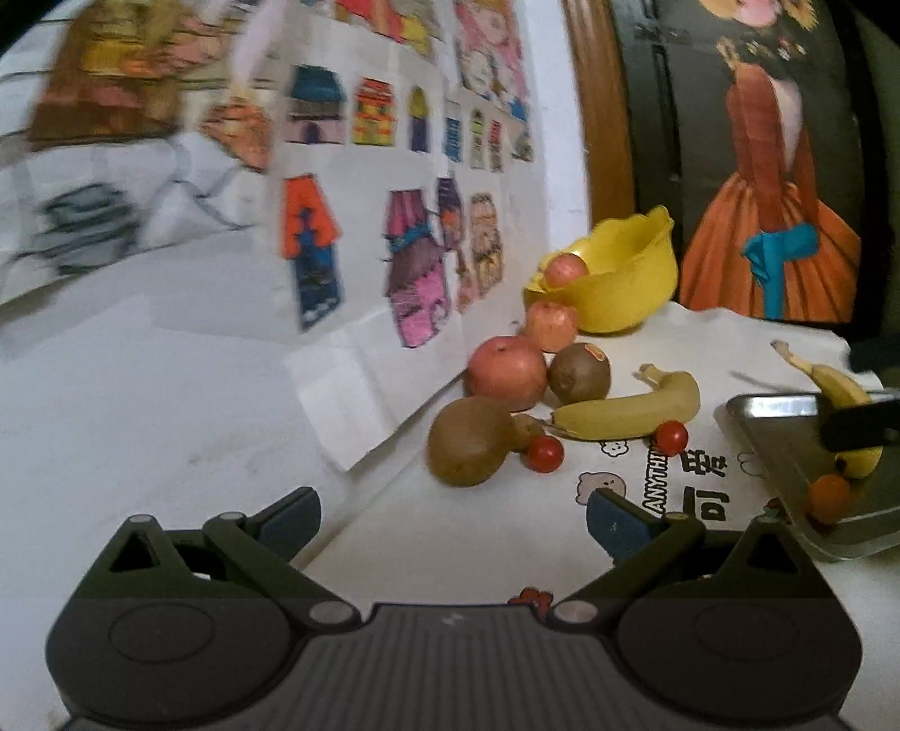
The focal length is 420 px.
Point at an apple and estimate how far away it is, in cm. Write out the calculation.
Pixel: (507, 369)
Opposite edges: (473, 354), (546, 387)
Apparent size = √((546 − 473)² + (387 − 354)²) = 80 px
Real size ≈ 6.6 cm
Depth = focal length × real size / apparent size = 420 × 6.6 / 80 = 34.6 cm
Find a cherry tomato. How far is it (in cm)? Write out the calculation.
Pixel: (545, 452)
Opposite edges: (539, 472), (551, 436)
Apparent size = √((551 − 539)² + (472 − 436)²) = 38 px
Real size ≈ 2.5 cm
Depth = focal length × real size / apparent size = 420 × 2.5 / 38 = 27.6 cm
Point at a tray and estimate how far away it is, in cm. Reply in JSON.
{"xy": [779, 425], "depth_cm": 28.0}
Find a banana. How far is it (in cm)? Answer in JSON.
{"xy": [629, 417], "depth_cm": 28.8}
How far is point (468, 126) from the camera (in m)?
0.336
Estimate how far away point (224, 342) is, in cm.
15.9
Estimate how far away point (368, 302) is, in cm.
24.4
